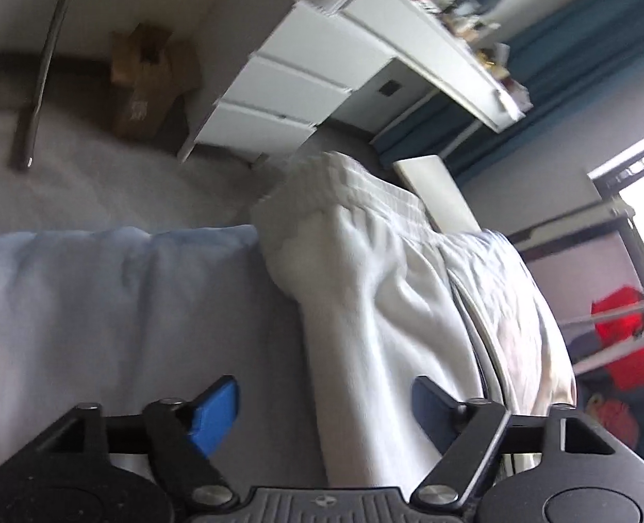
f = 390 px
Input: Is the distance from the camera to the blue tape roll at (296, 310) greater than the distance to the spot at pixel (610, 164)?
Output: not in this picture
Input: Point to the cardboard box, then give the depth in meters.
Output: (142, 82), 0.857 metres
Input: How far off is the spot at pixel (249, 45) from whoever took this picture?
Output: 0.806 metres
Input: Locate the pale blue bed sheet with one point.
Output: (91, 303)
Input: Would you say the spot at pixel (521, 31) is behind the spot at pixel (151, 29), depth-wise, from the camera's view?
Output: yes
